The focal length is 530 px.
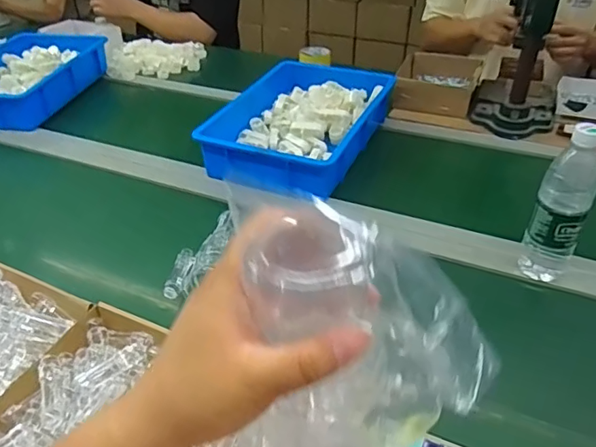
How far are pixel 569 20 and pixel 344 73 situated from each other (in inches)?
23.01

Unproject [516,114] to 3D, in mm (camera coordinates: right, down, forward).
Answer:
(440, -221, 1100)

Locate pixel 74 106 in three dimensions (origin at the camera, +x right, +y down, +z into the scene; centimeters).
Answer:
(-60.5, -31.7, 140.8)

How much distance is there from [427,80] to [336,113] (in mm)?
358

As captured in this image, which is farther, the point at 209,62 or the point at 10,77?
the point at 209,62

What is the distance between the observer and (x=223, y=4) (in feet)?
5.907

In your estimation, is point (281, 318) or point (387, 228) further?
point (387, 228)

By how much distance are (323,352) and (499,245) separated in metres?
0.692

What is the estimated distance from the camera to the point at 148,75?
143.2cm

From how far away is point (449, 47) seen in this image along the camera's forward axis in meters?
1.461

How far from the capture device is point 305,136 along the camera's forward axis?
3.496 feet

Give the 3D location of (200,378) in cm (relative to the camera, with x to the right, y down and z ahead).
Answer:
(-4.2, 6.8, 23.0)

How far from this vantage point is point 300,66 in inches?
48.64

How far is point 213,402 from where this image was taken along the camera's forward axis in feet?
0.747

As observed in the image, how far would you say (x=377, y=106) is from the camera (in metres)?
1.071

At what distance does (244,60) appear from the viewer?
1.582 metres

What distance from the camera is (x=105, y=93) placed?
1.423 m

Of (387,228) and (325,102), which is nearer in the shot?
(387,228)

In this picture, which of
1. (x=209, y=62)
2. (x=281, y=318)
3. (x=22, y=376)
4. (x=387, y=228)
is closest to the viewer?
(x=281, y=318)

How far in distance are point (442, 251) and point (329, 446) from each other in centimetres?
58.1

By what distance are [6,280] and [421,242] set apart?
616 mm

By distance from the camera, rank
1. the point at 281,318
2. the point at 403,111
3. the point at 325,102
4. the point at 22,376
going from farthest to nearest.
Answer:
the point at 403,111 > the point at 325,102 > the point at 22,376 > the point at 281,318

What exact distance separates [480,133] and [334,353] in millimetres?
1036
